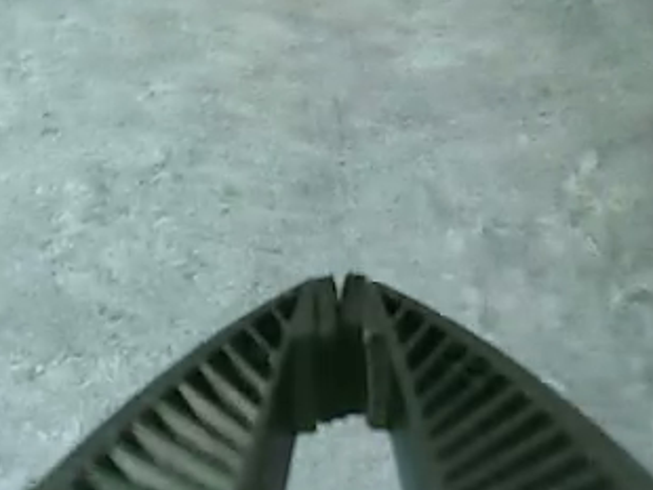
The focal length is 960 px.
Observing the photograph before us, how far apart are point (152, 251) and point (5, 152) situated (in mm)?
51

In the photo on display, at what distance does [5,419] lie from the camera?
0.938 feet

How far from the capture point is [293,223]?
0.271m

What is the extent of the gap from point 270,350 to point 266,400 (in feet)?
0.036

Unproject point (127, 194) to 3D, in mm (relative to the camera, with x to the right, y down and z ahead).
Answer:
(-56, -15, 276)

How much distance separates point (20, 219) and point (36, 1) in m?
0.062

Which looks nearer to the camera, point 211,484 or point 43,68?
point 211,484

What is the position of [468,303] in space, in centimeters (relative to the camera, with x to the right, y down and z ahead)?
(3.9, 1.6, 26.6)

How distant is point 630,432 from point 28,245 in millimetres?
176

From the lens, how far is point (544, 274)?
0.851 feet

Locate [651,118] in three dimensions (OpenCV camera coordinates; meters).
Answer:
(0.087, -0.034, 0.251)

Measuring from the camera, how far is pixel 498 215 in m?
0.261

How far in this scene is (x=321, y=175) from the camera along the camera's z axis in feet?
0.879

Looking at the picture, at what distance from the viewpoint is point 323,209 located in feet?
0.884

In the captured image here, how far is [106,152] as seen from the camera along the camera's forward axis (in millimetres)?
275

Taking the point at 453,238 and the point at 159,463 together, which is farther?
the point at 453,238

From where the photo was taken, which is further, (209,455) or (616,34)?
(616,34)

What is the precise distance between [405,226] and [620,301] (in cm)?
6.1

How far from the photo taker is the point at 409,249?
0.267 meters

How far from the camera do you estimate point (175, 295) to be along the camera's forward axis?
27.8 cm
